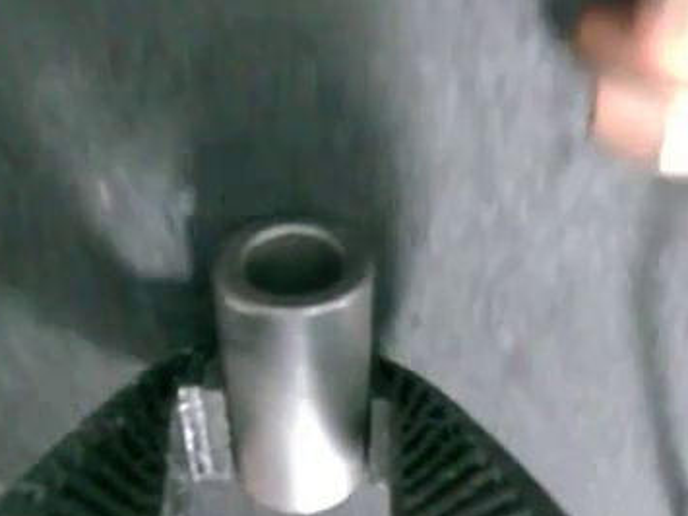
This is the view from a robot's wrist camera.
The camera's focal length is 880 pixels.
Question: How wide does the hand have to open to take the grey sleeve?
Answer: It measures about 19mm.

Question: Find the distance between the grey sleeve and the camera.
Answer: The depth is 104mm.

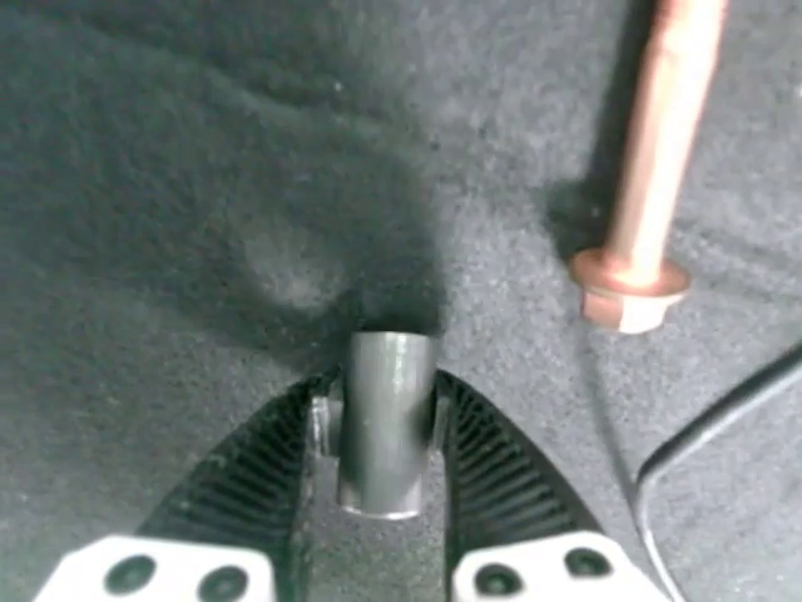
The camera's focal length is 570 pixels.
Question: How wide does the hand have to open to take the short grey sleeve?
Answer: It measures about 20mm.

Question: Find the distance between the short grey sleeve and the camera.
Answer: The depth is 115mm.

